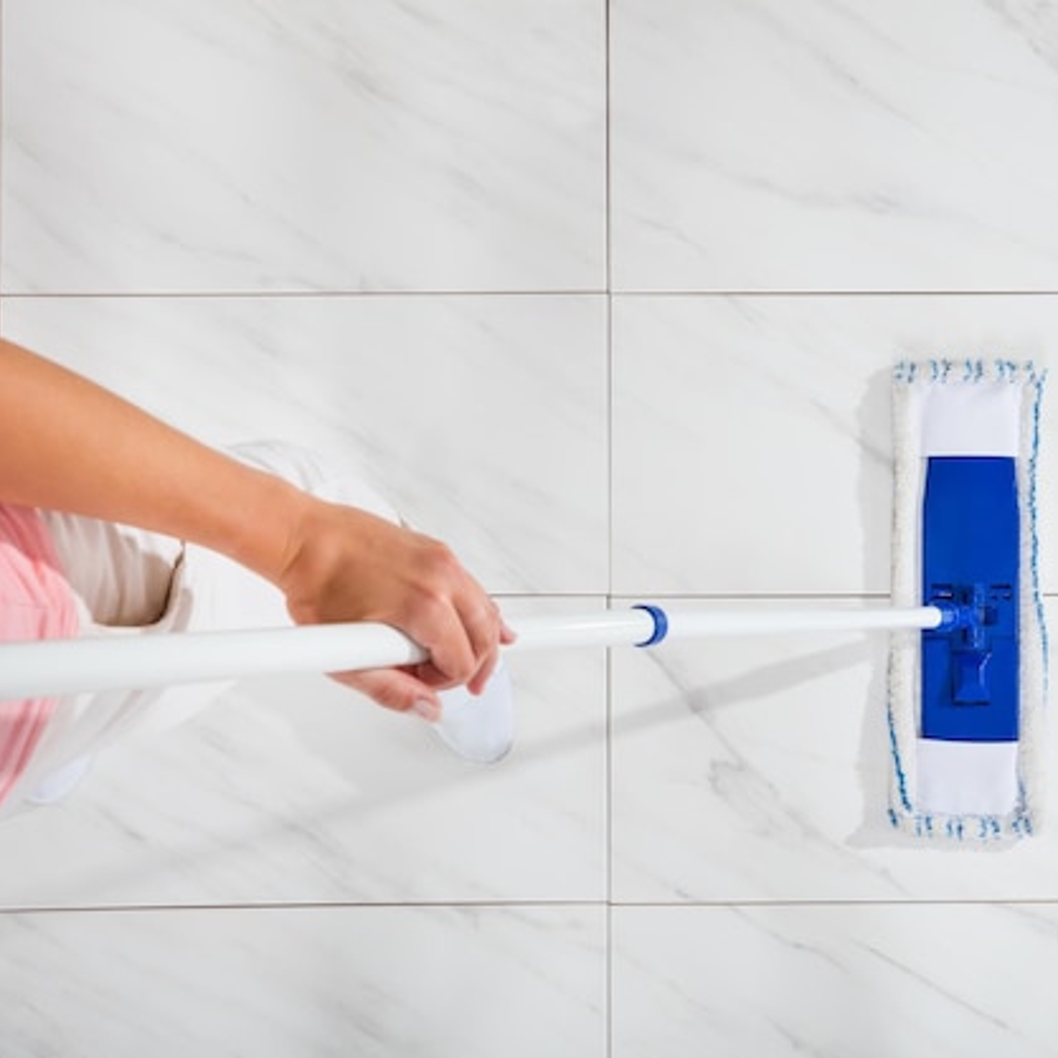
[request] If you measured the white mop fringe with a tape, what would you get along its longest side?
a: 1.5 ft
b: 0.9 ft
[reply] a
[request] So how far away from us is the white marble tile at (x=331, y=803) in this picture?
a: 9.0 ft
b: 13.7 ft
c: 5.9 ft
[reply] c
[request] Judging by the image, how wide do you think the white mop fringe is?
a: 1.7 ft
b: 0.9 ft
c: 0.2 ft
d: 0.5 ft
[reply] d
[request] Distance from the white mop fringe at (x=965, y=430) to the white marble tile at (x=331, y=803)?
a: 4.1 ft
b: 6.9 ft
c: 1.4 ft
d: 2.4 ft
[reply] d
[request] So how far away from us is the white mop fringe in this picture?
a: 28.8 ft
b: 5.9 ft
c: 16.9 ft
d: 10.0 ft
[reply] b
